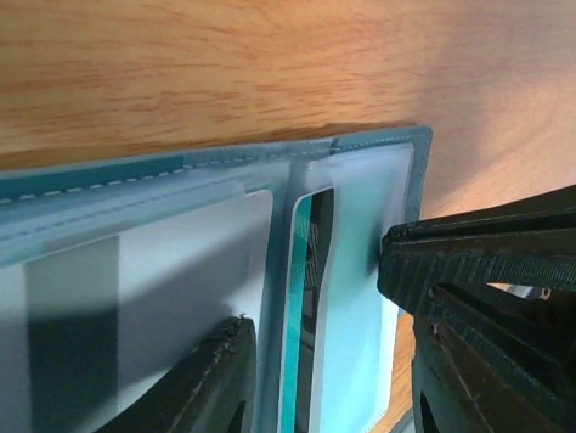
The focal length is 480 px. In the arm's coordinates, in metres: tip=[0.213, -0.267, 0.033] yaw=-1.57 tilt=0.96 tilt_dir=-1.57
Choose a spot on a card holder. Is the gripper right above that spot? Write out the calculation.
Card holder: at (89, 273)
Going straight down, the gripper lands at: (279, 314)
Offset right in the picture ≈ -0.034 m
Offset up in the picture ≈ 0.030 m
Picture right, in the arm's axes = (cos(yaw), sin(yaw)) = (cos(-1.57), sin(-1.57)) = (0.001, -1.000)
Picture up, in the arm's axes = (-sin(yaw), cos(yaw)) = (1.000, 0.001)
Move = offset right · picture right + offset up · picture up = -0.034 · (0.001, -1.000) + 0.030 · (1.000, 0.001) = (0.030, 0.034) m
Goal = tip + move = (0.213, -0.267) + (0.030, 0.034) = (0.243, -0.233) m
Length of the move = √(0.030² + 0.034²) = 0.045 m
Lined up (within 0.02 m)? 0.045 ≥ 0.02, so no
